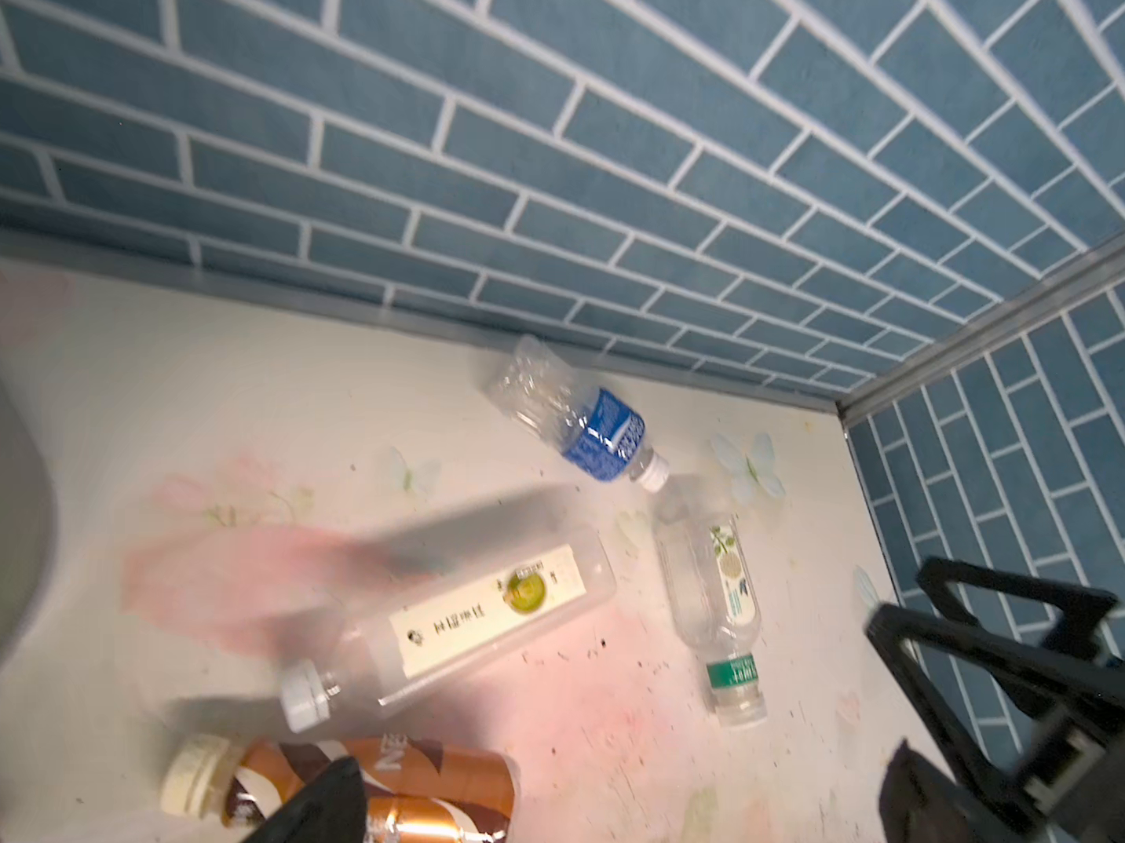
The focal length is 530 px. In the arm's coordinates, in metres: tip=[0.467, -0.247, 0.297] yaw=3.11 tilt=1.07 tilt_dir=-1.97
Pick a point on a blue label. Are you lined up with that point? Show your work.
Blue label: pixel (604, 437)
Where the gripper would land if lowered vertically: (341, 778)
Offset right in the picture ≈ 0.131 m
Offset up in the picture ≈ 0.221 m
Picture right, in the arm's axes = (cos(yaw), sin(yaw)) = (cos(3.11), sin(3.11)) = (-1.000, 0.032)
Picture up, in the arm's axes = (-sin(yaw), cos(yaw)) = (-0.032, -1.000)
Move = offset right · picture right + offset up · picture up = 0.131 · (-1.000, 0.032) + 0.221 · (-0.032, -1.000) = (-0.138, -0.217) m
Goal = tip + move = (0.467, -0.247) + (-0.138, -0.217) = (0.329, -0.464) m
Distance to move = √((-0.138)² + (-0.217)²) = 0.257 m
Lined up (within 0.02 m)? 0.257 ≥ 0.02, so no
